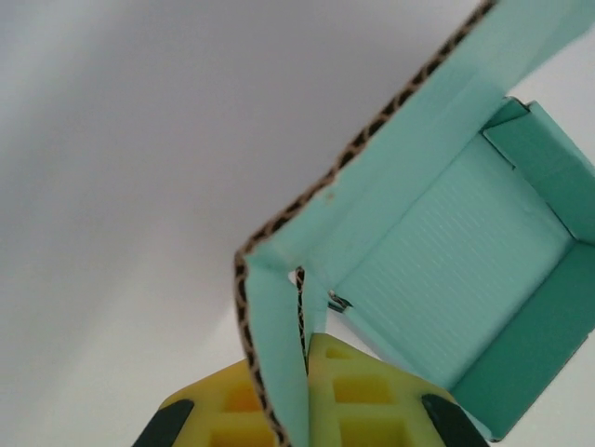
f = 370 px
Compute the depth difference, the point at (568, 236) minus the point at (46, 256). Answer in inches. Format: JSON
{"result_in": 1.2}
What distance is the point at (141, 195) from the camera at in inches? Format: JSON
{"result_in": 8.2}
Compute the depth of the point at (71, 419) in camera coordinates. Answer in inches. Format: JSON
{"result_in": 8.0}
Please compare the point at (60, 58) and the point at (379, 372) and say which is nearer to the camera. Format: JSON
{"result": "point at (379, 372)"}
